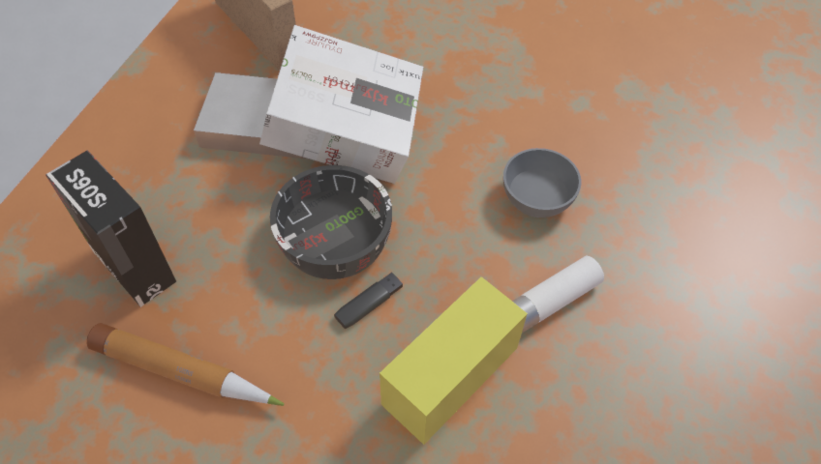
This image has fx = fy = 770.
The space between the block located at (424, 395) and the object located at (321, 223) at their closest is 72 mm.
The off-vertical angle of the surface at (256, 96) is 90 deg.
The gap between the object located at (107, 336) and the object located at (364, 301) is 64 mm.
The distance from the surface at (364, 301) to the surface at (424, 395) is 100 mm.
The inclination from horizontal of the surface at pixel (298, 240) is 0 deg.
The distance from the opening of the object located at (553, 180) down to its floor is 17 mm.
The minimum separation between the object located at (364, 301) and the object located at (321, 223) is 13 mm.
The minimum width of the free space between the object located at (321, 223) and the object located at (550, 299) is 90 mm.
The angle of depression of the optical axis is 56 deg.
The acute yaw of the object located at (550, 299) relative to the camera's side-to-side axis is 34 deg.
